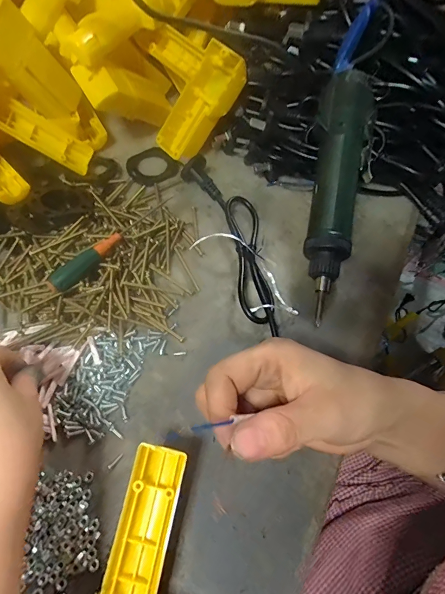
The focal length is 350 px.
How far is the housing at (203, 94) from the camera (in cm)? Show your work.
Edge pixels: (175, 31), (175, 160)
True span across the line of sight ~ 14.5 cm
Apparent span = 160 - 31 = 129 px
Depth = focal length * true span / apparent span = 350 * 14.5 / 129 = 39.3 cm
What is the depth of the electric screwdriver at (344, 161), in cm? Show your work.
Edge pixels: (354, 18), (319, 325)
True span across the line of sight ~ 29.8 cm
Apparent span = sqrt((354 - 319)**2 + (325 - 18)**2) = 309 px
Depth = focal length * true span / apparent span = 350 * 29.8 / 309 = 33.8 cm
